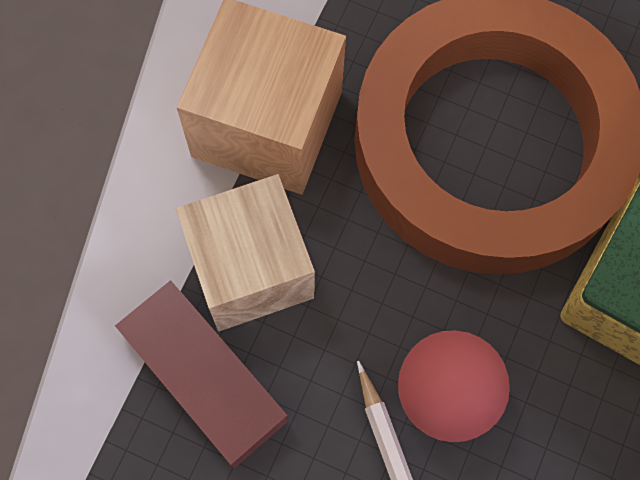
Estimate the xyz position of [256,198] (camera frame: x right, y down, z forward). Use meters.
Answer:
(-0.023, -0.015, 0.362)

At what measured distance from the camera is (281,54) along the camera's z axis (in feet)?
1.21

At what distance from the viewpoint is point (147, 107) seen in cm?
41.5

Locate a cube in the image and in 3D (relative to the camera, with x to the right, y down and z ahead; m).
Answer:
[262, 94], at (-0.021, -0.053, 0.364)

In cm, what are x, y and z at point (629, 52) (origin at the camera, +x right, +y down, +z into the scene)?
(13.1, -7.9, 42.5)

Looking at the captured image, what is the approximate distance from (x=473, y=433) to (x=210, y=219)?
0.392 feet

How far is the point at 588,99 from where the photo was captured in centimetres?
39.9

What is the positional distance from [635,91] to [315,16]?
136 millimetres

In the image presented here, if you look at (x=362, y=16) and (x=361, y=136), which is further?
(x=362, y=16)

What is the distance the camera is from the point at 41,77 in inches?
51.36

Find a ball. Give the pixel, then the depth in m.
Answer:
(453,386), 0.343 m

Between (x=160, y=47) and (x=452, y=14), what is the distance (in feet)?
0.40

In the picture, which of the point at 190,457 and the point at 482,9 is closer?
the point at 190,457

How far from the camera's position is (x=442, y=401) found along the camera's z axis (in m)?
0.34

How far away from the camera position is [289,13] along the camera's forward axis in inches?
16.87

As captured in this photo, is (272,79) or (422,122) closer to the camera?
(272,79)

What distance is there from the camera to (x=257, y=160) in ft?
1.26

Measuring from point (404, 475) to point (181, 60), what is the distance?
7.58 inches

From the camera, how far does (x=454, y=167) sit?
1.340 ft
